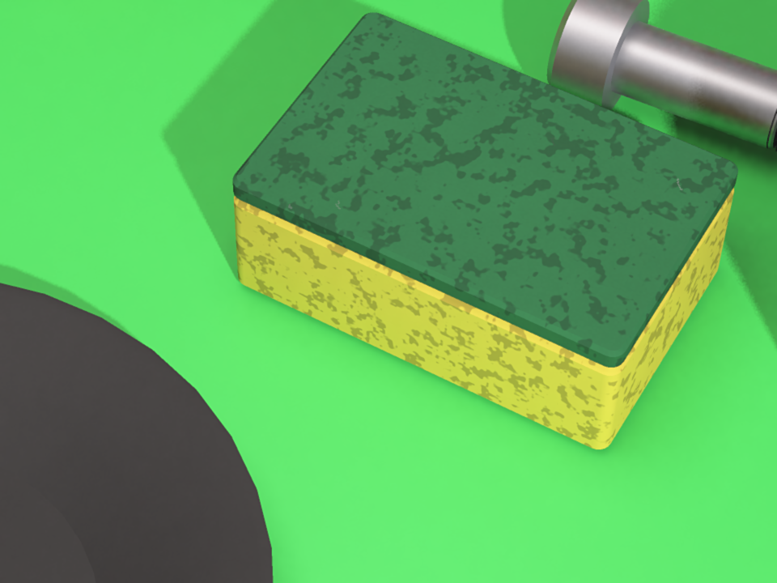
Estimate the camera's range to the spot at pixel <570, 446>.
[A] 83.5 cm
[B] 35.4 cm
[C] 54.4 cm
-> [C]
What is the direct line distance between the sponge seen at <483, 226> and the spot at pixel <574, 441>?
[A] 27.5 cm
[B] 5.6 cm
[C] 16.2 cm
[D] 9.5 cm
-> [B]
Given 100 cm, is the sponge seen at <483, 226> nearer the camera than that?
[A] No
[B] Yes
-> [B]
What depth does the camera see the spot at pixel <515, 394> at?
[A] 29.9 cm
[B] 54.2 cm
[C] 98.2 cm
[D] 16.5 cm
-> [B]
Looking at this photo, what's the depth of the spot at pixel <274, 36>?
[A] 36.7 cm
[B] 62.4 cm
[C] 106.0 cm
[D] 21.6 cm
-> [B]
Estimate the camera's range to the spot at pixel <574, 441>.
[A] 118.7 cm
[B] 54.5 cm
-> [B]
